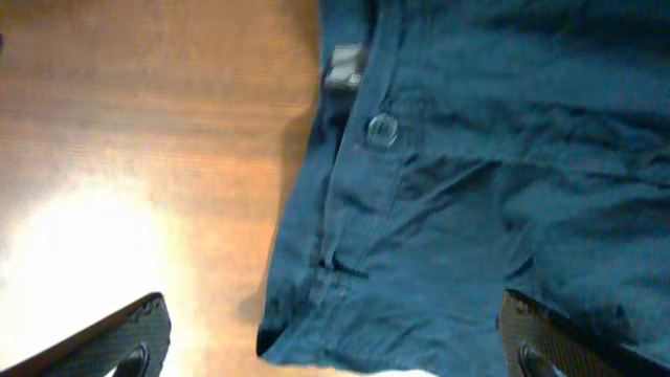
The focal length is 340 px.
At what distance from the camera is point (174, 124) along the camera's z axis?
0.670 feet

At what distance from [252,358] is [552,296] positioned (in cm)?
25.2

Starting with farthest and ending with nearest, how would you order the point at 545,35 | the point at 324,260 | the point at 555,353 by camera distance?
the point at 324,260 → the point at 545,35 → the point at 555,353

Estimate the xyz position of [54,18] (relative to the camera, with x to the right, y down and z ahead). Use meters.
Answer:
(-0.148, -0.090, 0.177)

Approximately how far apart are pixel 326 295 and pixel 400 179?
0.347 ft

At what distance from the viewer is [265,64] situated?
7.66 inches

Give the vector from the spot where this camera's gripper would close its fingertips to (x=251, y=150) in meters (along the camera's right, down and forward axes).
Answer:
(-0.053, -0.058, 0.120)

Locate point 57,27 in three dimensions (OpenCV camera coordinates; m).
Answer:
(-0.148, -0.086, 0.178)

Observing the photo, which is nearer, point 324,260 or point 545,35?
point 545,35

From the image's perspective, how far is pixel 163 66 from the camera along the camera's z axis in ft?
0.626

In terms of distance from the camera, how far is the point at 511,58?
205 millimetres

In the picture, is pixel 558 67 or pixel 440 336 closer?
pixel 558 67

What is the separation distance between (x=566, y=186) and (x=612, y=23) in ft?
0.346

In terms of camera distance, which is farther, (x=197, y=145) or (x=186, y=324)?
(x=186, y=324)

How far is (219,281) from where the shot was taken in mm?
253

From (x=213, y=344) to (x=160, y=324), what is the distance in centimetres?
21.5

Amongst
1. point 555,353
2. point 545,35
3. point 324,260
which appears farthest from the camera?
point 324,260

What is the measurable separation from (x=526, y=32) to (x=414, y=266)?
0.170m

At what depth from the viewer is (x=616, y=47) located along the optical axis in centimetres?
20.6

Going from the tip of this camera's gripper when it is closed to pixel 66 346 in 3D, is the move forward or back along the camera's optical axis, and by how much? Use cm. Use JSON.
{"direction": "back", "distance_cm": 3.1}

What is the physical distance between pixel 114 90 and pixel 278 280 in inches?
6.41

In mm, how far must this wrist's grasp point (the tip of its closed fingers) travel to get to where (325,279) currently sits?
164

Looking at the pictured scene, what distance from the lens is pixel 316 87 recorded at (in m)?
0.202

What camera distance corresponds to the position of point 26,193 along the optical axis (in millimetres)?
214

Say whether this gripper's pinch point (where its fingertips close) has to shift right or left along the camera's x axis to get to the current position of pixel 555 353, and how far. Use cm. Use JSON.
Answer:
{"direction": "right", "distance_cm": 4.7}

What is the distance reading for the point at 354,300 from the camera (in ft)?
0.868

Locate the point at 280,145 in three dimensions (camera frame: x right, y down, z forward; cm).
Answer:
(-3.6, -2.8, 21.5)
